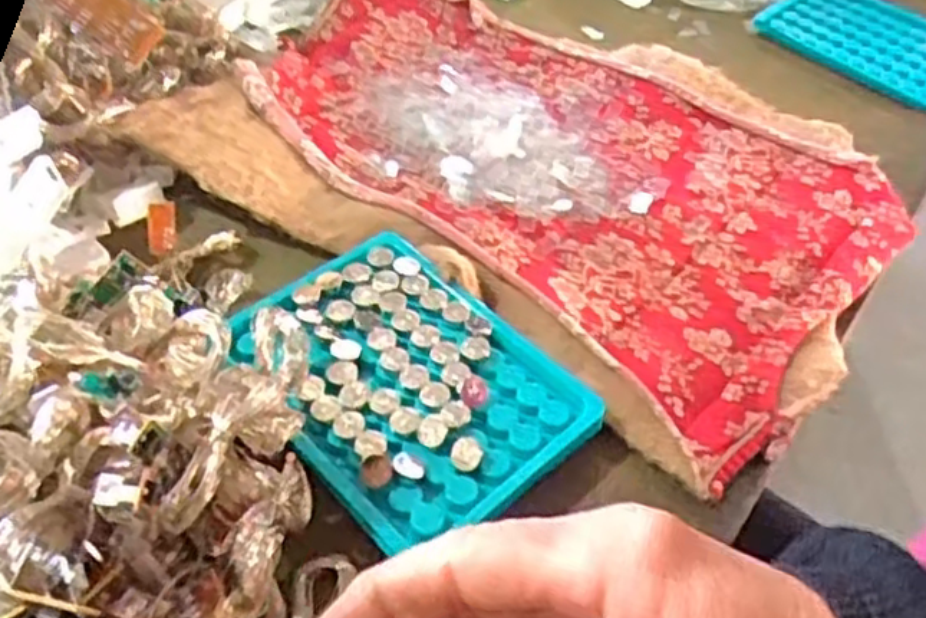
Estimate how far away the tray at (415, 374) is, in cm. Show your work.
Endpoints: (311, 270), (509, 506)
Real span ≈ 11.7 cm
Span in pixels = √((509 − 311)² + (506 − 270)²) = 308 px
Focal length ≈ 900 px
Distance = focal length × real span ÷ span in pixels = 900 × 11.7 ÷ 308 = 34.2 cm
